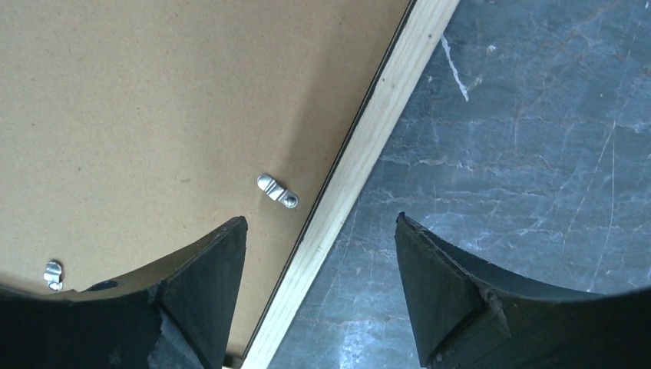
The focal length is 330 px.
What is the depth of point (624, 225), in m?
0.183
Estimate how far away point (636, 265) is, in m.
0.194
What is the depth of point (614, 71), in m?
0.150
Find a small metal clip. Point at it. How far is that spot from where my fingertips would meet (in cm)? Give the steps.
Where the fingertips would meet: pixel (320, 223), depth ≈ 15.0 cm
Small metal clip: pixel (281, 195), depth ≈ 16.7 cm
Forward = object depth - fingertip depth = 16.7 - 15.0 = 1.7 cm
Right of the fingertips ≈ -2.0 cm
Down from the fingertips ≈ -1.2 cm
Straight-line distance = √(forward² + right² + down²) = √(1.7² + (-2.0)² + (-1.2)²) = 2.9 cm
